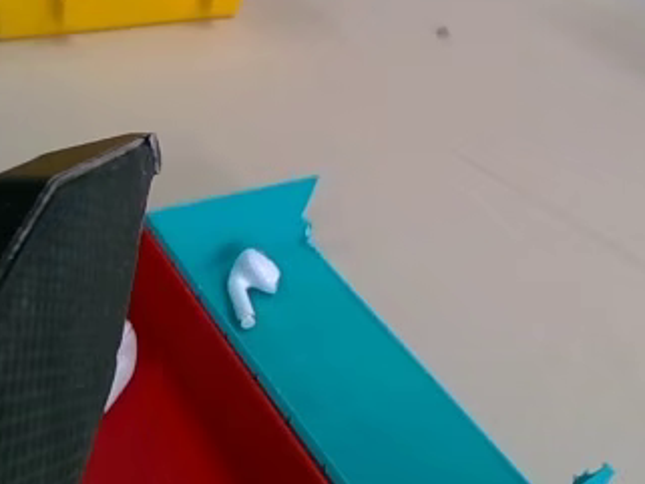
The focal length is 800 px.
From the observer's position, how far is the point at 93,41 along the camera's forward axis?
433mm

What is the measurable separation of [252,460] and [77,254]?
16.9cm

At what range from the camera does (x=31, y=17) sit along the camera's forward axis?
407mm

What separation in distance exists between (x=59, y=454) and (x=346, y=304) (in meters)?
0.23

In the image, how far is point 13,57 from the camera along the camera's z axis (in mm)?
401

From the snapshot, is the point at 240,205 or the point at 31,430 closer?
the point at 31,430

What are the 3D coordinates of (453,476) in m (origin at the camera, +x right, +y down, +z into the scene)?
(0.041, 0.073, 0.255)

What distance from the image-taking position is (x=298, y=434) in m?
0.22

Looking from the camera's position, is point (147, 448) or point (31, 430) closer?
point (31, 430)

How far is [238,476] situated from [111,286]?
0.16 meters

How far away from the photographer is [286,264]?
0.31 metres

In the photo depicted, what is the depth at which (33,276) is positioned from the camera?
0.07m

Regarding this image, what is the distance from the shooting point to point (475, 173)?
41.8cm

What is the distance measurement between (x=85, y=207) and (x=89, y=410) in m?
0.02

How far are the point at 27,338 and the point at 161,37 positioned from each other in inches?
16.31

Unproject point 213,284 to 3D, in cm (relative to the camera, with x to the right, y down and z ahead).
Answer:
(-3.7, 1.4, 28.7)

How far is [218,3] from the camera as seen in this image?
1.560 ft

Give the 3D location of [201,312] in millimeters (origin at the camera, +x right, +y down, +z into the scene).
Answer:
(-36, 21, 250)

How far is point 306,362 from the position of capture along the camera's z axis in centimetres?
27.5

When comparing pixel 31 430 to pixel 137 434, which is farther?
pixel 137 434
